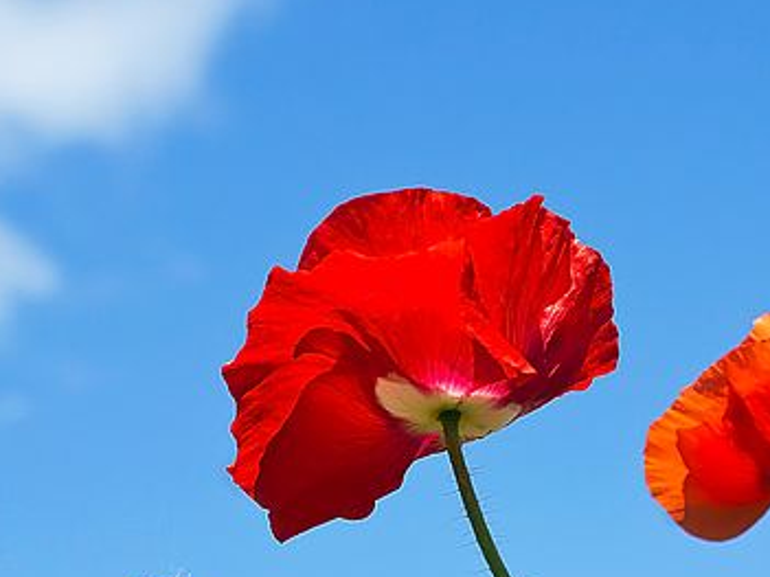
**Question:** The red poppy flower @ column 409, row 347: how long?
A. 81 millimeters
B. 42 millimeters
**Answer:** A. 81 millimeters

